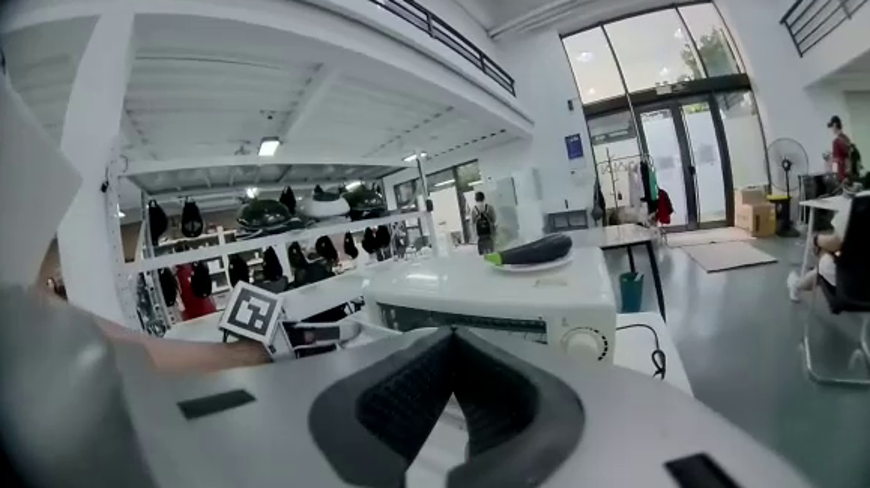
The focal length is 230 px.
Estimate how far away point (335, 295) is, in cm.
125.8
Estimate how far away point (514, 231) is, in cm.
429.9
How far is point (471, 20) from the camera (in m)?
3.557
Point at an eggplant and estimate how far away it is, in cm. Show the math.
Position in the image: (555, 247)
Edge pixels: (494, 265), (572, 241)
Apparent span = sqrt((572 - 494)^2 + (265 - 241)^2) = 82 px
True span ≈ 14.5 cm
Distance from the camera = focal length * true span / apparent span = 230 * 14.5 / 82 = 40.7 cm
